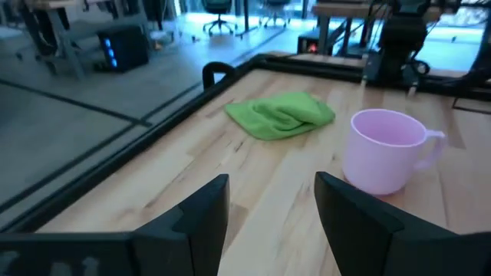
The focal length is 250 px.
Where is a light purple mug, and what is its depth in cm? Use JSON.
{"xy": [389, 135], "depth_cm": 34.4}
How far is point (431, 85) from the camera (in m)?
0.57
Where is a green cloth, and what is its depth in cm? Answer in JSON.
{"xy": [278, 117], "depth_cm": 43.6}
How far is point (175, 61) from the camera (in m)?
3.43
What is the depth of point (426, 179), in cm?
35.5
